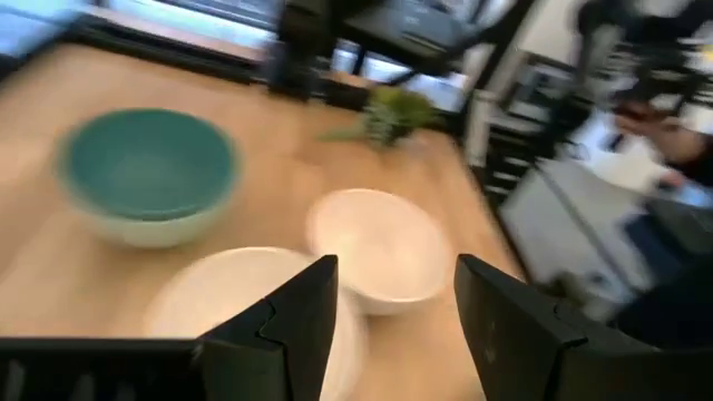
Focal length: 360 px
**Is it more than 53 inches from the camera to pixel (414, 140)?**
No.

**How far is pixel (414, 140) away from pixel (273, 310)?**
The vector from pixel (414, 140) to pixel (273, 310) has a length of 26.5 inches.

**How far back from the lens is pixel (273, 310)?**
Measured from the camera, pixel (273, 310) is 2.6 inches away.

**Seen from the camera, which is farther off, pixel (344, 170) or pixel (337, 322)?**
Of pixel (344, 170) and pixel (337, 322), the more distant from the viewpoint is pixel (344, 170).

